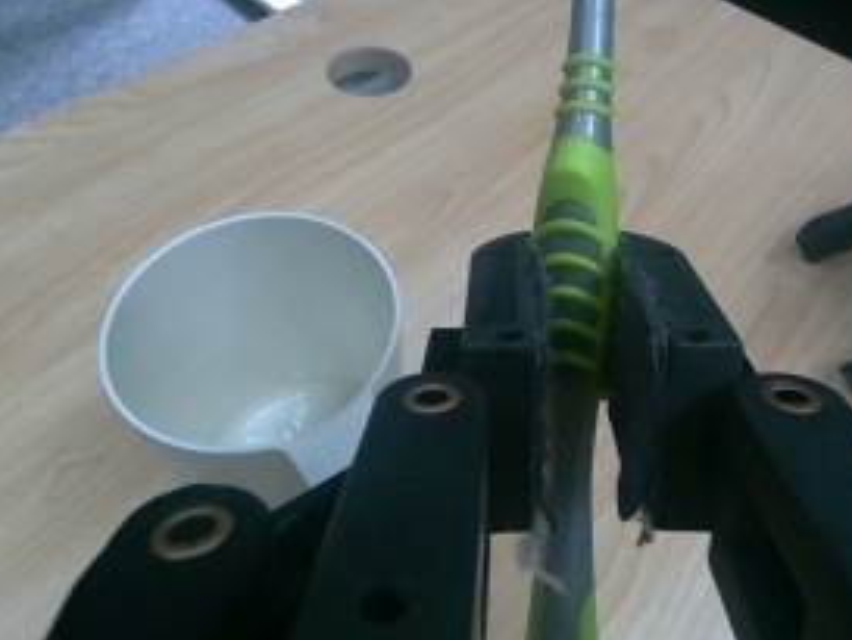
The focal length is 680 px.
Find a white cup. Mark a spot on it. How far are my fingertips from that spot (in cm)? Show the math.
Where the fingertips would meet: pixel (570, 311), depth ≈ 11.2 cm
White cup: pixel (248, 341), depth ≈ 22.6 cm
Ahead = object depth − fingertip depth = 22.6 − 11.2 = 11.4 cm
Right of the fingertips ≈ -9.7 cm
Down from the fingertips ≈ 1.7 cm
Total distance = √(ahead² + right² + down²) = √(11.4² + (-9.7)² + 1.7²) = 15.1 cm
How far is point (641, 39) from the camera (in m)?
0.45
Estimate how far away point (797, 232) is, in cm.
35.2
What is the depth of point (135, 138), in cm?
34.8
